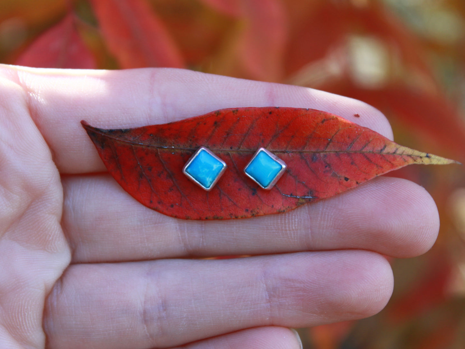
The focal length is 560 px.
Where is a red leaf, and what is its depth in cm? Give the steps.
Location: (235, 143)
Opposite edges: (107, 165), (450, 160)
Apparent span = √((450 - 107)² + (165 - 160)²) = 343 px
Physical span ≈ 7.1 cm
Distance from the camera = focal length · physical span / apparent span = 560 · 7.1 / 343 = 11.6 cm
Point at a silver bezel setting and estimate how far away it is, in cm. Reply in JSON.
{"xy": [195, 180], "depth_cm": 11.3}
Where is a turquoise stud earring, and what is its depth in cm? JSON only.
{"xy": [204, 168], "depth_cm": 11.2}
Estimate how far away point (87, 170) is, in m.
0.121
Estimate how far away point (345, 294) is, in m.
0.110
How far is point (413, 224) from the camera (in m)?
0.111
